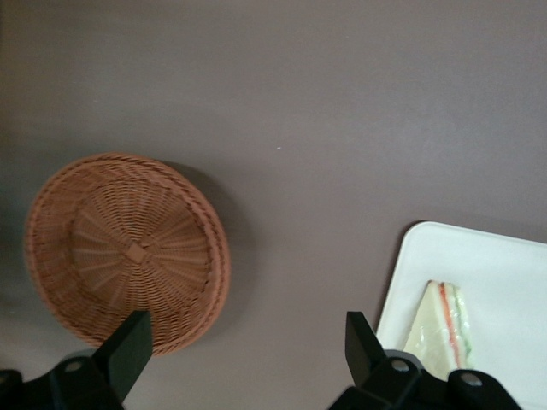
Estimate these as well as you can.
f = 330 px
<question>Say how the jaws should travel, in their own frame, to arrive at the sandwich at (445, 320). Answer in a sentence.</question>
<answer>It's 9.7 inches to the right, 5.8 inches down and 10.6 inches forward.</answer>
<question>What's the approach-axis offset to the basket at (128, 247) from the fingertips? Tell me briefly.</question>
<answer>Something like 12.6 inches.</answer>
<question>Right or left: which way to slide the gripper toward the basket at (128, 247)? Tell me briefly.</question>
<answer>From what I can see, left.</answer>
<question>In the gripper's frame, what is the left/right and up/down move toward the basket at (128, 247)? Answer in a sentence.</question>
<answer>It's 8.0 inches to the left and 2.2 inches down in the gripper's frame.</answer>
